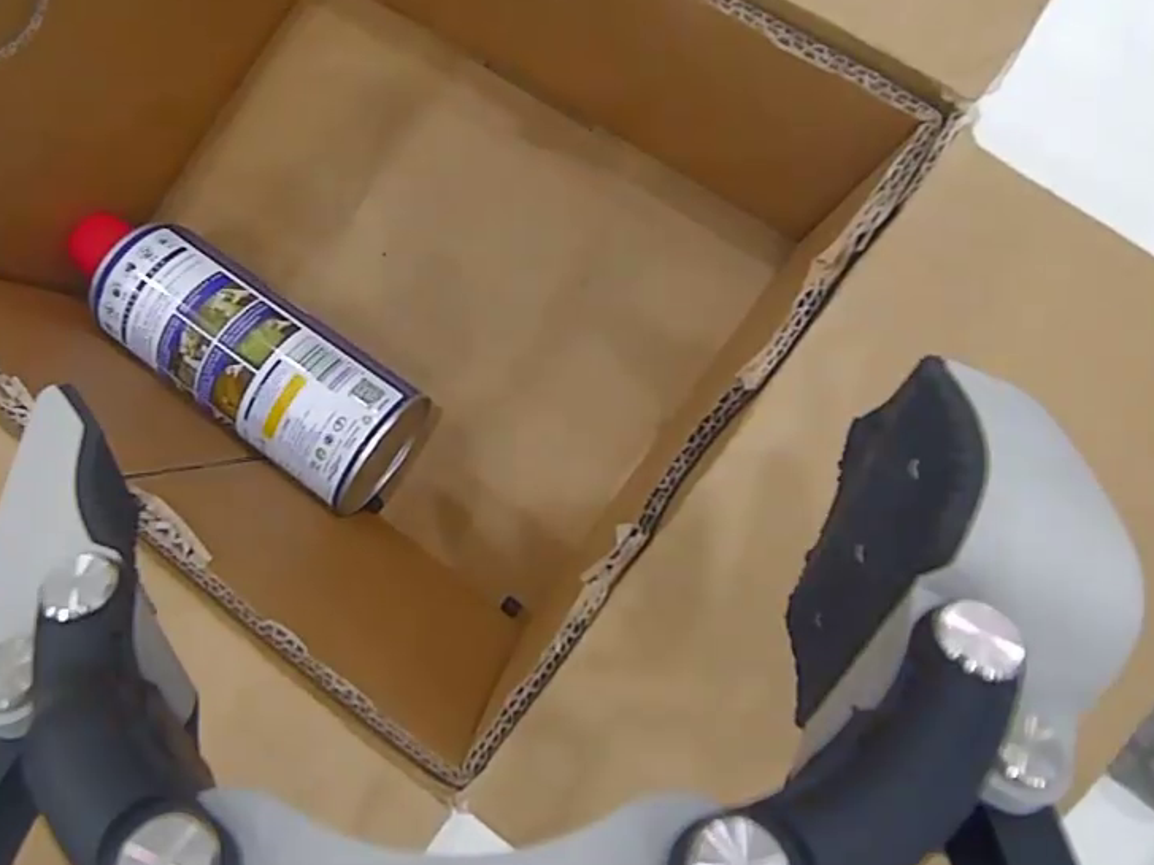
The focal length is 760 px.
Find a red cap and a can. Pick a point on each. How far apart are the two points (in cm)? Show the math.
Red cap: pixel (100, 232), depth ~ 37.1 cm
Can: pixel (326, 413), depth ~ 32.1 cm
Difference in the image plane ~ 14.8 cm
Depth difference = 37.1 - 32.1 = 5.0 cm
Distance = sqrt(difference in the image plane**2 + depth difference**2) = sqrt(14.8**2 + 5.0**2) = 15.6 cm
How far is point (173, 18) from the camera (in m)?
0.34
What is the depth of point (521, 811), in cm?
20.7
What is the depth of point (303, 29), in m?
0.40
